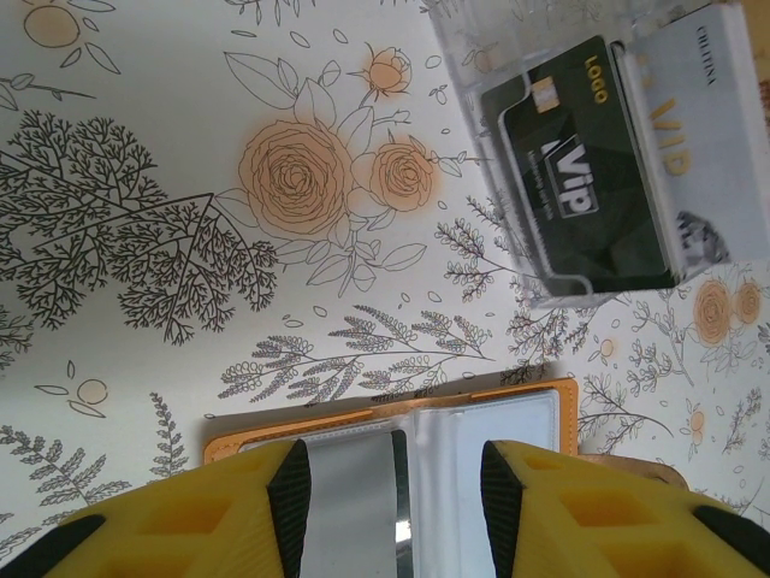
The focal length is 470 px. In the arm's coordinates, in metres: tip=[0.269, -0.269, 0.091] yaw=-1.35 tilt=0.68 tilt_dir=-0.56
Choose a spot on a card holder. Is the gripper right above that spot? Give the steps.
Card holder: pixel (348, 424)
Where the gripper would land: (287, 394)
Gap right in the image ≈ 0.020 m
Gap up in the image ≈ -0.012 m
Image right, in the arm's axes = (cos(yaw), sin(yaw)) = (cos(-1.35), sin(-1.35)) = (0.219, -0.976)
Image up, in the arm's axes = (-sin(yaw), cos(yaw)) = (0.976, 0.219)
Move = gap right · image right + gap up · image up = 0.020 · (0.219, -0.976) + (-0.012) · (0.976, 0.219) = (-0.007, -0.022) m
New position = tip + move = (0.269, -0.269) + (-0.007, -0.022) = (0.262, -0.291) m
Length of the move = √((-0.007)² + (-0.022)²) = 0.023 m
Lined up (within 0.02 m)? 0.023 ≥ 0.02, so no
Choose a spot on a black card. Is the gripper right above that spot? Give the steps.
Black card: pixel (590, 192)
Where the gripper would land: (287, 394)
Gap right in the image ≈ 0.106 m
Gap up in the image ≈ 0.071 m
Image right, in the arm's axes = (cos(yaw), sin(yaw)) = (cos(-1.35), sin(-1.35)) = (0.219, -0.976)
Image up, in the arm's axes = (-sin(yaw), cos(yaw)) = (0.976, 0.219)
Move = gap right · image right + gap up · image up = 0.106 · (0.219, -0.976) + 0.071 · (0.976, 0.219) = (0.093, -0.088) m
New position = tip + move = (0.269, -0.269) + (0.093, -0.088) = (0.362, -0.357) m
Length of the move = √(0.093² + (-0.088)²) = 0.128 m
Lined up (within 0.02 m)? 0.128 ≥ 0.02, so no
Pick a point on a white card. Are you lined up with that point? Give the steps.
White card: pixel (692, 122)
Where the gripper would land: (287, 394)
Gap right in the image ≈ 0.127 m
Gap up in the image ≈ 0.092 m
Image right, in the arm's axes = (cos(yaw), sin(yaw)) = (cos(-1.35), sin(-1.35)) = (0.219, -0.976)
Image up, in the arm's axes = (-sin(yaw), cos(yaw)) = (0.976, 0.219)
Move = gap right · image right + gap up · image up = 0.127 · (0.219, -0.976) + 0.092 · (0.976, 0.219) = (0.118, -0.104) m
New position = tip + move = (0.269, -0.269) + (0.118, -0.104) = (0.387, -0.373) m
Length of the move = √(0.118² + (-0.104)²) = 0.157 m
Lined up (within 0.02 m)? 0.157 ≥ 0.02, so no
